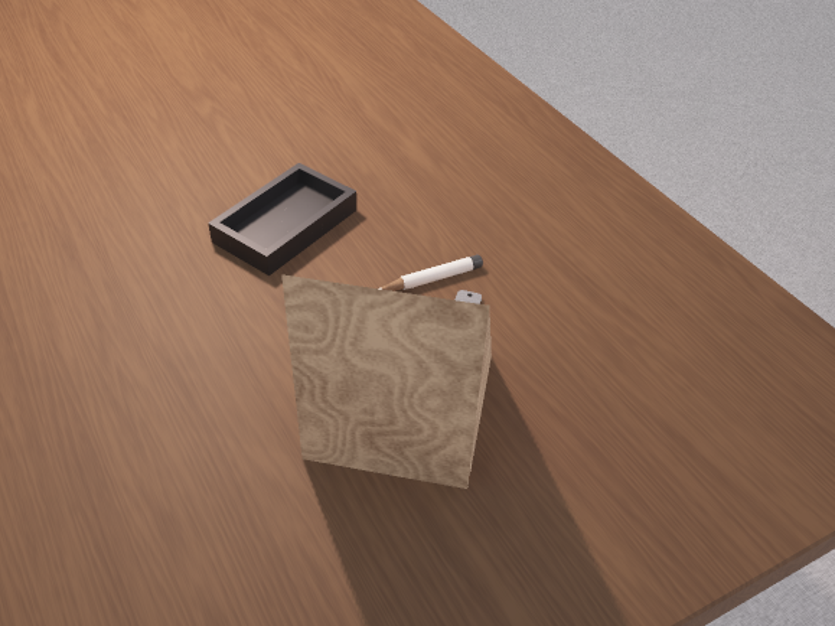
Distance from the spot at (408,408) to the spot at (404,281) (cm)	18.3
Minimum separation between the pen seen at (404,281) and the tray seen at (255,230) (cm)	7.9
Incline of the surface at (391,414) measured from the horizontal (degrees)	90
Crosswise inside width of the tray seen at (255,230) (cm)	5.3
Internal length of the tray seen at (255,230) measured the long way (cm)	9.5
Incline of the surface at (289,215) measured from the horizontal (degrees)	0
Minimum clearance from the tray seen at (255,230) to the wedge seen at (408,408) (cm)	8.8
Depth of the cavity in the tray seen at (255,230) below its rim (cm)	1.4
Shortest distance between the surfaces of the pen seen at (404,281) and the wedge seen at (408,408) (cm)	4.2
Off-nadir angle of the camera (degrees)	46
